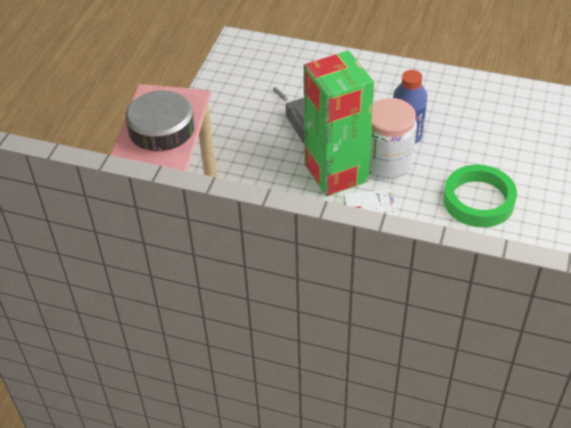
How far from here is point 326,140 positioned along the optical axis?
4.112ft

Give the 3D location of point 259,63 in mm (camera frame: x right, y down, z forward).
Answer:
(-44, -252, 1542)

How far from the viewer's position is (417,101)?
4.406 feet

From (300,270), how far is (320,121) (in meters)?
0.506

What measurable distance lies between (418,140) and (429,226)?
0.712m

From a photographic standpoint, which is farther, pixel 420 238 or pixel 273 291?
pixel 273 291

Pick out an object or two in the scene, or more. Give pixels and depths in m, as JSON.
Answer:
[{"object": "box", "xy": [337, 121], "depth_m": 1.233}]

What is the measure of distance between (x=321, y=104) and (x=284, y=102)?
259 mm

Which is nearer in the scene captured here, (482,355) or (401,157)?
(482,355)

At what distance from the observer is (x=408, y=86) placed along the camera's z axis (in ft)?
4.371

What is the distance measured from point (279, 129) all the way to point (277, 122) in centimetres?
1.7

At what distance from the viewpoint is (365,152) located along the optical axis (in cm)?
130.2

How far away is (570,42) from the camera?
292.4 centimetres

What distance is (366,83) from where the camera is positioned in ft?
3.959

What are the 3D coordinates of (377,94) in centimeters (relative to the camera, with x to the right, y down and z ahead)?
(14.9, -19.4, 148.4)

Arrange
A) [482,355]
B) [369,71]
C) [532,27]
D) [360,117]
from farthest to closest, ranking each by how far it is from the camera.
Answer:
[532,27]
[369,71]
[360,117]
[482,355]

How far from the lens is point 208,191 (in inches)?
29.15

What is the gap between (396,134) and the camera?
1.287 m
